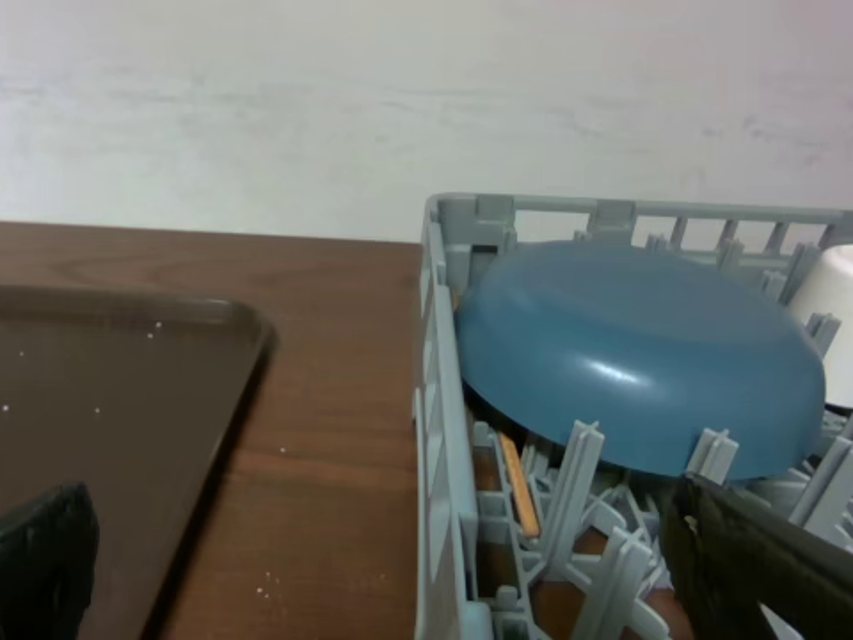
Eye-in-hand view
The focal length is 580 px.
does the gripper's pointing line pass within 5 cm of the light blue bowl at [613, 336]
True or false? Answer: false
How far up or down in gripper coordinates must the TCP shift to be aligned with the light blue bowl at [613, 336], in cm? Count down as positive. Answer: 4.8
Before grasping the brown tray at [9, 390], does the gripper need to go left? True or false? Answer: true
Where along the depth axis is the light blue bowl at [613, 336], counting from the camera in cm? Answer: 26.7
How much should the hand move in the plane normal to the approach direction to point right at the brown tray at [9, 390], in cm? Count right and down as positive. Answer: [-24.2, 13.2]
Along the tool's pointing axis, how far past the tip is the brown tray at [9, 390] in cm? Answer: 25.4
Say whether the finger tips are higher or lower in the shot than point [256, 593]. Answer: higher
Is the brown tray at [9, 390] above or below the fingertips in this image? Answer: above
